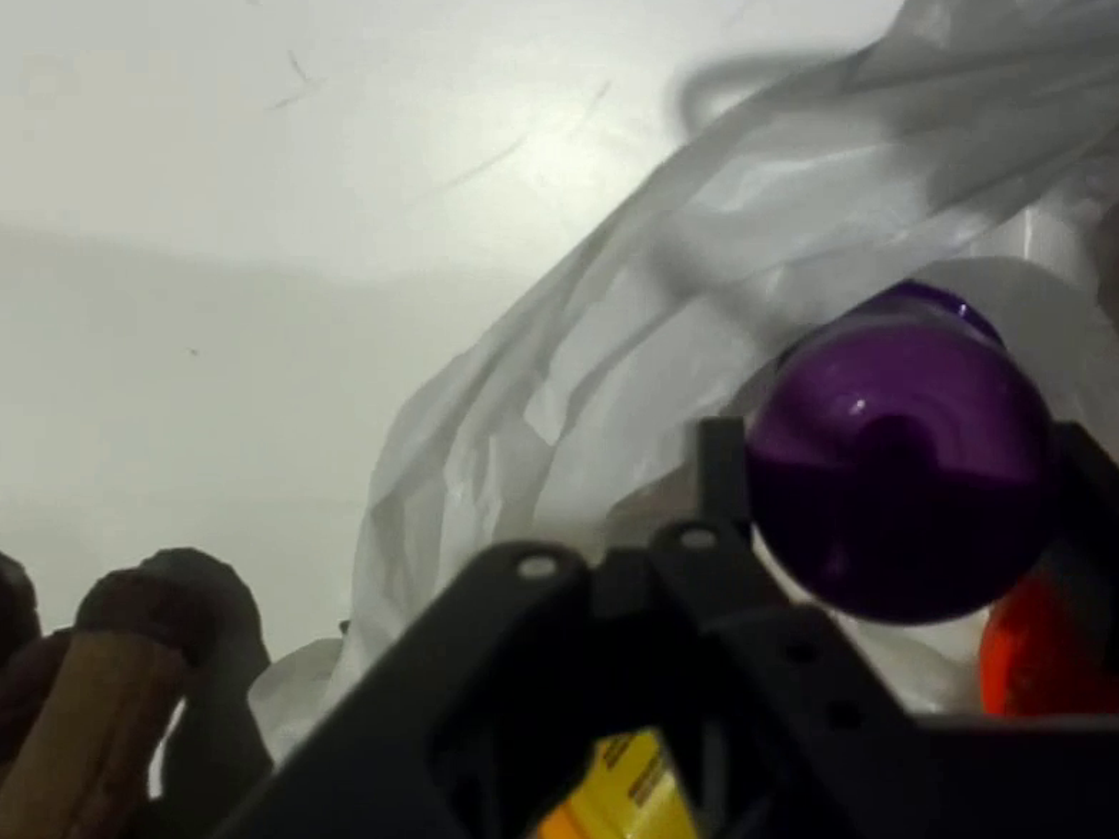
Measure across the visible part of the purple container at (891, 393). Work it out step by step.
Actual size: about 4.8 cm
Edges: (809, 336), (995, 600)
Size in the image = sqrt((995 - 809)^2 + (600 - 336)^2) = 323 px
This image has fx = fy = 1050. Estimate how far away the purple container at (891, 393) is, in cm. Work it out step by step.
Distance = focal length * actual size / size in the image = 1050 * 4.8 / 323 = 15.6 cm
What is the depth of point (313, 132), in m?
0.237
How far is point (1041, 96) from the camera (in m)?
0.150
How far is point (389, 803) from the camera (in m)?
0.084
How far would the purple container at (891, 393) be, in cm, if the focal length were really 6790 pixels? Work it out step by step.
Distance = focal length * actual size / size in the image = 6790 * 4.8 / 323 = 100.9 cm
